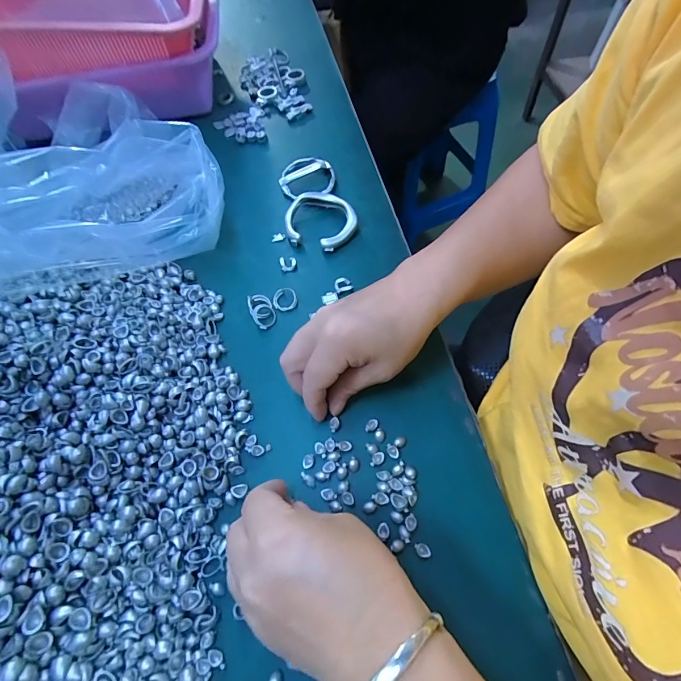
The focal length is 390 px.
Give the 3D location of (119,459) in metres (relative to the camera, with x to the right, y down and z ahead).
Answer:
(-0.154, 0.083, 0.273)

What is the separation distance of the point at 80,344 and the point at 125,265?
93 millimetres

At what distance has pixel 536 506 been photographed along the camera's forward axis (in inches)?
7.94

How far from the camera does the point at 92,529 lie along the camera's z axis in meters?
0.250

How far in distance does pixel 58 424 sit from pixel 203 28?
0.399m

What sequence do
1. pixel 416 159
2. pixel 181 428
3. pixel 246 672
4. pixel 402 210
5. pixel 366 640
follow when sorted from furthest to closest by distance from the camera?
pixel 402 210 → pixel 416 159 → pixel 181 428 → pixel 246 672 → pixel 366 640

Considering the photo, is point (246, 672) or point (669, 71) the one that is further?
point (246, 672)

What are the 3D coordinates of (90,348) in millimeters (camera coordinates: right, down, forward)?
(-190, 6, 300)

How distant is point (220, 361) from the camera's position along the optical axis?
1.086 feet

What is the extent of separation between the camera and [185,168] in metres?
0.392

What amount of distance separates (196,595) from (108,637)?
4.9cm

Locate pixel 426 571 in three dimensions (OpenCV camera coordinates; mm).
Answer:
(54, 144, 245)

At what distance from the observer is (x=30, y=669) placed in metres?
0.200

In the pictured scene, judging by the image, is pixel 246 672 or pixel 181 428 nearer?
pixel 246 672

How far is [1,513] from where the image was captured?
0.758 ft

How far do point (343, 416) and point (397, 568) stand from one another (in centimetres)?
12.7

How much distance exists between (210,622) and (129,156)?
1.291 ft

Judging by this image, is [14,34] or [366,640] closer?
[366,640]

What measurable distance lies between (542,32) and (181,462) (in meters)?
2.211

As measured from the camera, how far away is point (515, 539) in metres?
0.253

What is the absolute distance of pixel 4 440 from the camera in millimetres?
258

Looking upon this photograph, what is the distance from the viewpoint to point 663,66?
156 millimetres

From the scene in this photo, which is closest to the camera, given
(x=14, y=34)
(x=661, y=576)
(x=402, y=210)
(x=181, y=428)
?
(x=661, y=576)
